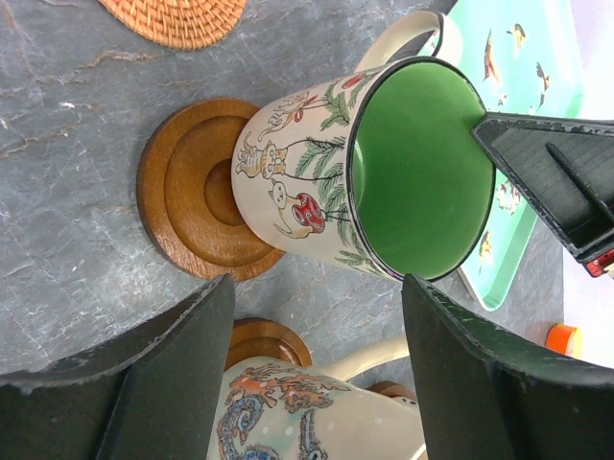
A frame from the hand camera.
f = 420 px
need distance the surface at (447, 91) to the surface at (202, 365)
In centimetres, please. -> Looks like 16.6 cm.
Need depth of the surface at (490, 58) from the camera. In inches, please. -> Approximately 18.1 in.
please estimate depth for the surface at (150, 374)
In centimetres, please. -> The depth is 7.6 cm.
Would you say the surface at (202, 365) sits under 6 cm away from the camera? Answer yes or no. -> No
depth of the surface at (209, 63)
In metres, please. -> Maybe 0.246 m.
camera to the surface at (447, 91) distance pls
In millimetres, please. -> The surface at (447, 91) sits about 198 mm away.
